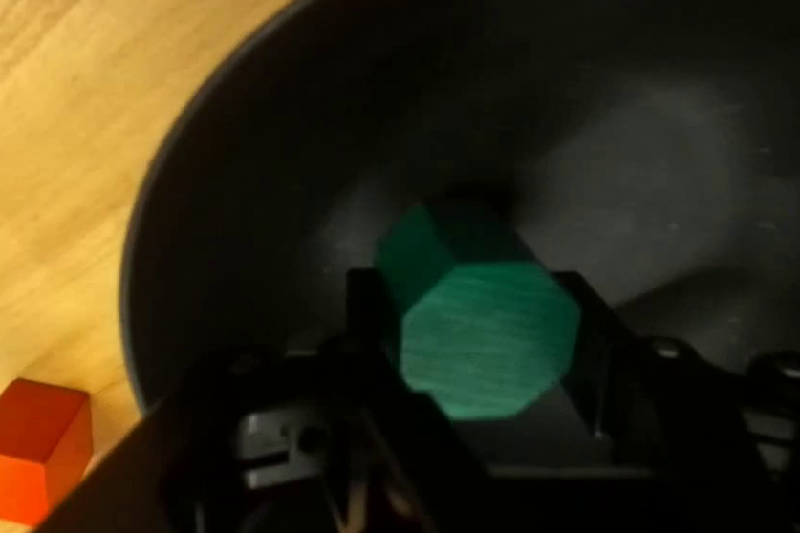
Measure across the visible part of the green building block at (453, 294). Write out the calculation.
Real size: about 5.3 cm
Opposite edges: (396, 221), (536, 400)
Size in pixels = sqrt((536 - 396)^2 + (400 - 221)^2) = 227 px
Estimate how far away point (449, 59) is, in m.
0.161
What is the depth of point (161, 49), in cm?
17.7
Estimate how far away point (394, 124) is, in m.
0.174
